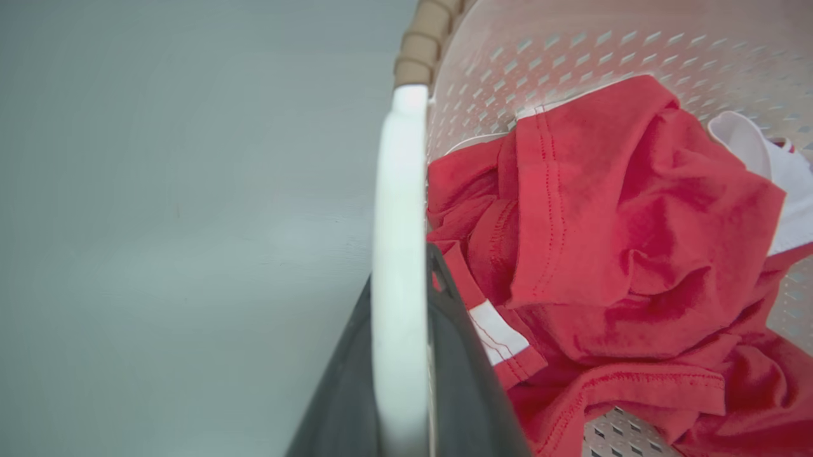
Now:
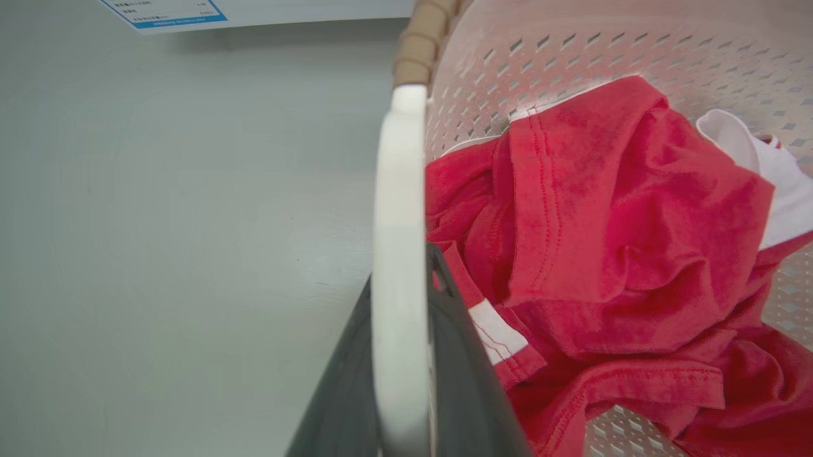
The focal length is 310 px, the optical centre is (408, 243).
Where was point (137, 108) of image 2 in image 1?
[211, 32]
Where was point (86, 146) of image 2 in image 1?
[178, 57]
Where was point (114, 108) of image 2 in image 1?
[196, 33]
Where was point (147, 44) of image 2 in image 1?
out of view
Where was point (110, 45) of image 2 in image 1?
out of view
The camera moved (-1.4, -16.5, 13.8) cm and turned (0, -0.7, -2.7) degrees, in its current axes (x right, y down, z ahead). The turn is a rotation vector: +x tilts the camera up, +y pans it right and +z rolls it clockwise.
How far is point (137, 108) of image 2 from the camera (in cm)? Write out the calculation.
In image 1: (211, 32)
Lens distortion: too large to triangulate
Estimated depth ≈ 22.9 cm
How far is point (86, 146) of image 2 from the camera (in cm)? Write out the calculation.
In image 1: (178, 57)
Lens distortion: too large to triangulate
Estimated depth ≈ 22.6 cm
